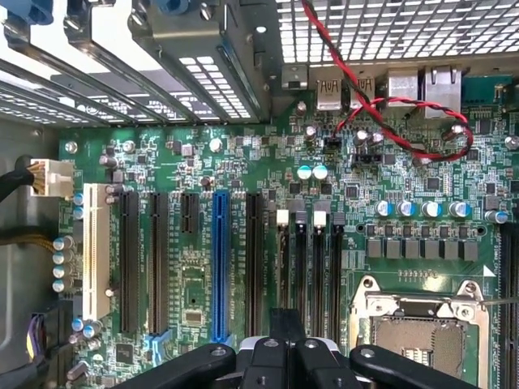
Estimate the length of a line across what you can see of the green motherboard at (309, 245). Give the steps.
Physical size: about 23.7 cm
Endpoints: (109, 261), (498, 231)
Size in pixels = sqrt((498 - 109)^2 + (261 - 231)^2) = 390 px
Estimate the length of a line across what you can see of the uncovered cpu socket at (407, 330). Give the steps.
Physical size: about 7.7 cm
Endpoints: (349, 328), (488, 335)
Size in pixels = sqrt((488 - 349)^2 + (335 - 328)^2) = 139 px
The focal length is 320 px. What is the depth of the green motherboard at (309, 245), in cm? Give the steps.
Depth = focal length * physical size / size in pixels = 320 * 23.7 / 390 = 19.4 cm
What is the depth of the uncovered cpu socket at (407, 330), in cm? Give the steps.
Depth = focal length * physical size / size in pixels = 320 * 7.7 / 139 = 17.7 cm
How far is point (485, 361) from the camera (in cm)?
17.9
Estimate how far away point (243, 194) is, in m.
0.199
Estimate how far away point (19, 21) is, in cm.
9.5
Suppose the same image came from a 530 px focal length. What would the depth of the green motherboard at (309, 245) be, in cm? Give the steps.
Depth = focal length * physical size / size in pixels = 530 * 23.7 / 390 = 32.2 cm
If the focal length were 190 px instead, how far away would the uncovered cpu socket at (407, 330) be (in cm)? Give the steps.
Depth = focal length * physical size / size in pixels = 190 * 7.7 / 139 = 10.5 cm
